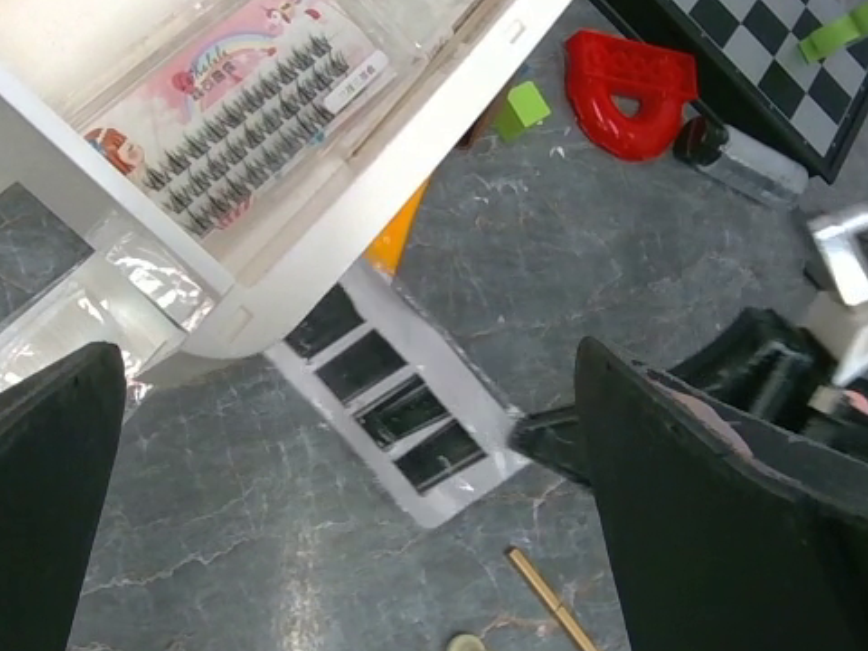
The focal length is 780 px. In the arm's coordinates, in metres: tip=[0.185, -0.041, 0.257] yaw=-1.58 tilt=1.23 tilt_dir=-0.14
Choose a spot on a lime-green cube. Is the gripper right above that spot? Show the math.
Lime-green cube: at (527, 109)
Spot straight below the gripper: (167, 456)
Gap right in the picture ≈ 0.199 m
Gap up in the picture ≈ 0.209 m
Picture right, in the arm's axes = (cos(yaw), sin(yaw)) = (cos(-1.58), sin(-1.58)) = (-0.009, -1.000)
Picture up, in the arm's axes = (-sin(yaw), cos(yaw)) = (1.000, -0.009)
Move = gap right × picture right + gap up × picture up = 0.199 × (-0.009, -1.000) + 0.209 × (1.000, -0.009) = (0.207, -0.201) m
Goal = tip + move = (0.185, -0.041) + (0.207, -0.201) = (0.392, -0.242) m
Distance to move = √(0.207² + (-0.201)²) = 0.289 m
Lined up (within 0.02 m)? 0.289 ≥ 0.02, so no
